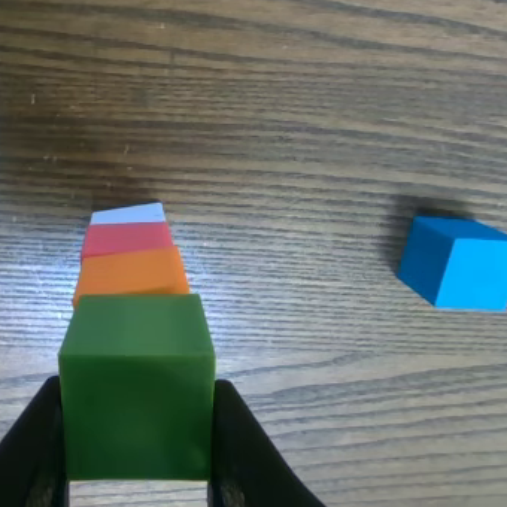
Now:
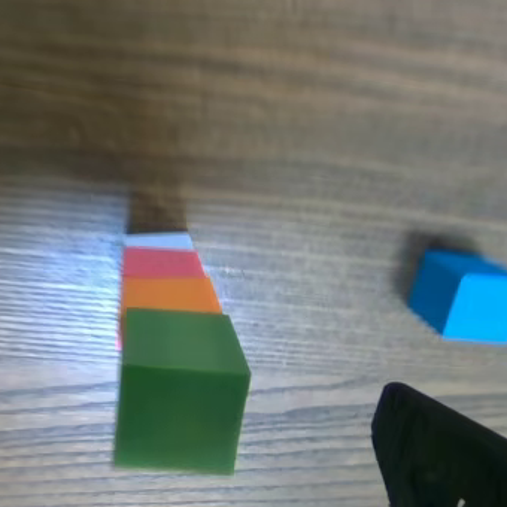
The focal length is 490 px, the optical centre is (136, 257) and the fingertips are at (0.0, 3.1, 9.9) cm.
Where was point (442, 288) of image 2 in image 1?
[433, 255]
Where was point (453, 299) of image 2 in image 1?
[445, 266]
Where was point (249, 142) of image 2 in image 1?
[223, 102]
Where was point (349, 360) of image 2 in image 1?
[338, 335]
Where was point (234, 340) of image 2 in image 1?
[201, 320]
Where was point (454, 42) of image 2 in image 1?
out of view
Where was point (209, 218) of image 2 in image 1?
[184, 188]
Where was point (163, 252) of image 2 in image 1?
[132, 227]
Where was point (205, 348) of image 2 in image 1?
[165, 331]
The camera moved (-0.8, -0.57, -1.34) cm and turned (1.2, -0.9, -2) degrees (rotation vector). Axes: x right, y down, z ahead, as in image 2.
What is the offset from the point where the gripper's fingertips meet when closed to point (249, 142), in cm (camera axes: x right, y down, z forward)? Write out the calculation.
Match in image 1: (223, 102)
Lens distortion: small
Without the rotation = (223, 102) rotated by (-1.2, 0.9, 2) degrees = (236, 116)
Disparity in y = 116 − 142 = -26 px
Pixels from centre = 116 − 257 = -141 px
Depth = (focal length × move down − pixels from centre × move ahead) ÷ disparity = (490 × (-0.57) − (-141) × (-1.34)) ÷ (-26) = (-279.3 − 188.94) ÷ (-26) = -468.24 ÷ (-26) = 18.0 cm
Right of the camera = (x − centre x) × depth ÷ focal length = (249 − 136) × 18.0 ÷ 490 = 4.2 cm
Down from the camera = (y − centre y) × depth ÷ focal length = (142 − 257) × 18.0 ÷ 490 = -4.2 cm
Offset = (right, down, depth) − fingertips = (4.2, -4.2, 18.0) − (0.0, 3.1, 9.9) = (4.2, -7.3, 8.1) cm
If I closed now, would that point be between the fingertips? no
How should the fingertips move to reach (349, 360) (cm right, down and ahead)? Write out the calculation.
Match in image 1: (338, 335)
Lens distortion: small
Without the rotation = (338, 335) rotated by (-1.2, 0.9, 2) degrees = (345, 353)
Disparity in y = 353 − 360 = -7 px, too small to triangulate
Depth ≈ 21.4 cm
Right of the camera = (x − centre x) × depth ÷ focal length = (349 − 136) × 21.4 ÷ 490 = 9.3 cm
Down from the camera = (y − centre y) × depth ÷ focal length = (360 − 257) × 21.4 ÷ 490 = 4.5 cm
Offset = (right, down, depth) − fingertips = (9.3, 4.5, 21.4) − (0.0, 3.1, 9.9) = (9.3, 1.4, 11.5) cm
If I closed now, would that point be between the fingertips? no
